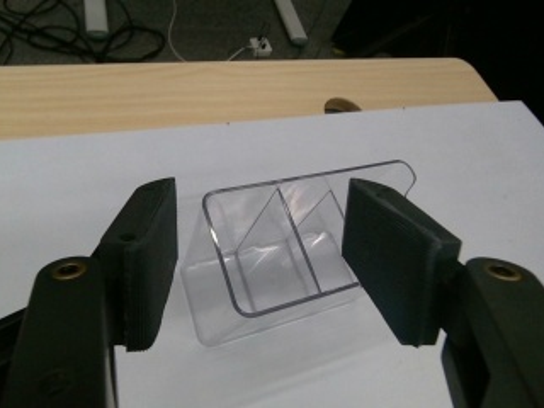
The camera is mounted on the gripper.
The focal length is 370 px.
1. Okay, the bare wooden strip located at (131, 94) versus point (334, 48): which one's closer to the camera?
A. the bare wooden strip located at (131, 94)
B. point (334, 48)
A
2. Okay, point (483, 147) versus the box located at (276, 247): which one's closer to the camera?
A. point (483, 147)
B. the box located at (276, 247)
B
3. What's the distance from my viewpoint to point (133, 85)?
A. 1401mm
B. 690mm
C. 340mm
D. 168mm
C
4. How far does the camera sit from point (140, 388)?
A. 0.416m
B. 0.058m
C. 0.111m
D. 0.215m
D
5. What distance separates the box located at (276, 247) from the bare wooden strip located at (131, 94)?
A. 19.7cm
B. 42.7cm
A
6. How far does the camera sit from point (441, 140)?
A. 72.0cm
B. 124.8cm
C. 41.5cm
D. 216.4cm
C
